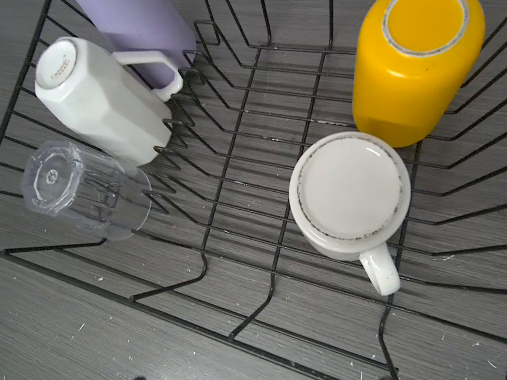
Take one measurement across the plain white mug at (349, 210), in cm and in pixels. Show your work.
True span ≈ 7.6 cm
Endpoints: (289, 204), (404, 217)
Span in the image = √((404 − 289)² + (217 − 204)²) = 116 px
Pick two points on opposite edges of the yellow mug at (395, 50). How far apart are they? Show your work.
True span ≈ 7.7 cm
Endpoints: (359, 32), (461, 83)
Span in the image = √((461 − 359)² + (83 − 32)²) = 114 px
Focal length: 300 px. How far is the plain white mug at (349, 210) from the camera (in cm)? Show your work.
Depth = focal length × true span ÷ span in the image = 300 × 7.6 ÷ 116 = 19.7 cm
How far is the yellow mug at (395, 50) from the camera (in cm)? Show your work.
Depth = focal length × true span ÷ span in the image = 300 × 7.7 ÷ 114 = 20.3 cm
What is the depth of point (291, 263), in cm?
30.6
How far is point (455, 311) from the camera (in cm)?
26.8
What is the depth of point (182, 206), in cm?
34.4
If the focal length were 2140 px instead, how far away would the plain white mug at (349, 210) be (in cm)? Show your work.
Depth = focal length × true span ÷ span in the image = 2140 × 7.6 ÷ 116 = 140.2 cm
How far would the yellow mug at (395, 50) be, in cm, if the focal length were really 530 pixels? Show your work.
Depth = focal length × true span ÷ span in the image = 530 × 7.7 ÷ 114 = 35.8 cm
